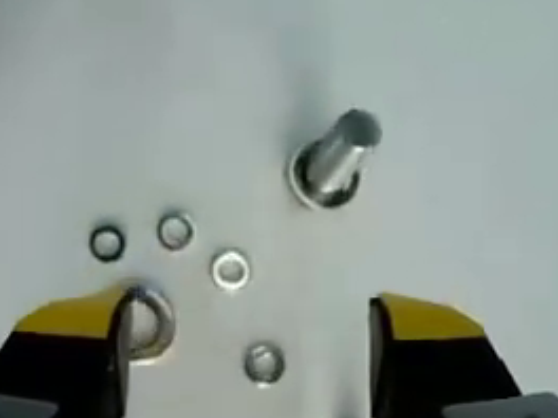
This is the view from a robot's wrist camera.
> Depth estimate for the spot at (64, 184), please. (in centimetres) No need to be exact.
21 centimetres
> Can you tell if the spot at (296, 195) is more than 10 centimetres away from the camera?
yes
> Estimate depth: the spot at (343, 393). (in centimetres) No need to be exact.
21 centimetres
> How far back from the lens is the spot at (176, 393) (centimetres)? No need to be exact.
20 centimetres
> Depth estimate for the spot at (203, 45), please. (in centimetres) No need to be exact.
25 centimetres
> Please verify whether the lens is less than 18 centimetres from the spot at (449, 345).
yes
